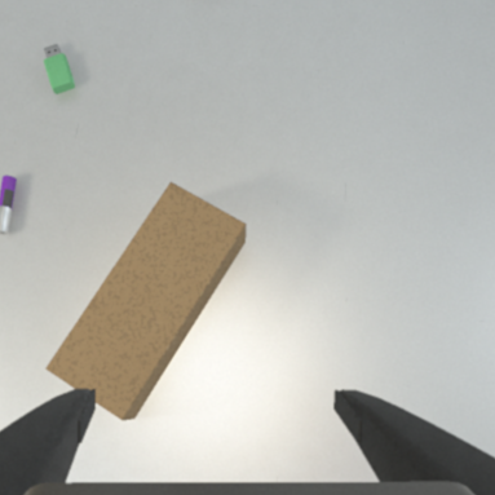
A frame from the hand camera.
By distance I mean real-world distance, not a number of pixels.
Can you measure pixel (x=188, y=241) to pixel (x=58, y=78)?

18.4 centimetres

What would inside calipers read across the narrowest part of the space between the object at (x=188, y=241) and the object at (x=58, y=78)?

13.1 centimetres

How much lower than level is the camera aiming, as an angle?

73 degrees

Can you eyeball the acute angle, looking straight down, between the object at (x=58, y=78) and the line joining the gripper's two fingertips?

71 degrees

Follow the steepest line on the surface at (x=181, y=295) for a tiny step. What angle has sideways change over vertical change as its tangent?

90 degrees

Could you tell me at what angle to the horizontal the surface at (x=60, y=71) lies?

1 degree

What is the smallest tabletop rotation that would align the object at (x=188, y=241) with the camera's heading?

27 degrees

